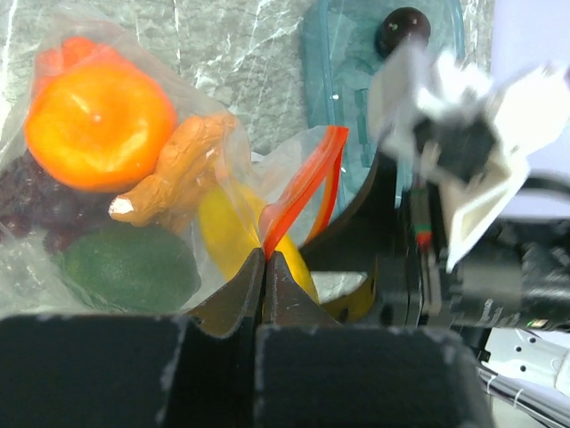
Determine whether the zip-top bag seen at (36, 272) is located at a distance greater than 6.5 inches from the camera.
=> yes
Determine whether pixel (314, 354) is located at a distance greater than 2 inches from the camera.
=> no
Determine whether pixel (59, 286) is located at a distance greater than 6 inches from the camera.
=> yes
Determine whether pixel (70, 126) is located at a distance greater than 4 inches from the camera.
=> yes
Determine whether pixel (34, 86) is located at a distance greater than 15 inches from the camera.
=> no
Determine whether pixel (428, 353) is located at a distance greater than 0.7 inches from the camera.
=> yes
